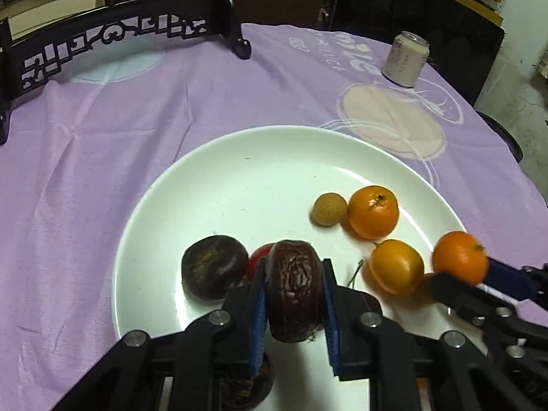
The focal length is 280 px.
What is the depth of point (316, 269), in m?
0.11
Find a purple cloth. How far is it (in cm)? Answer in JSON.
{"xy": [67, 201], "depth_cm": 17.3}
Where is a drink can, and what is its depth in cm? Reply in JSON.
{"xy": [405, 60], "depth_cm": 39.5}
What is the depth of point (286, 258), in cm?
11.0
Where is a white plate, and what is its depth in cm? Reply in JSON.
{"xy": [248, 169], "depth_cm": 21.5}
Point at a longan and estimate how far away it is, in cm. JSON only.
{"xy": [329, 210], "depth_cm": 19.8}
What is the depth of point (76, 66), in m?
0.27
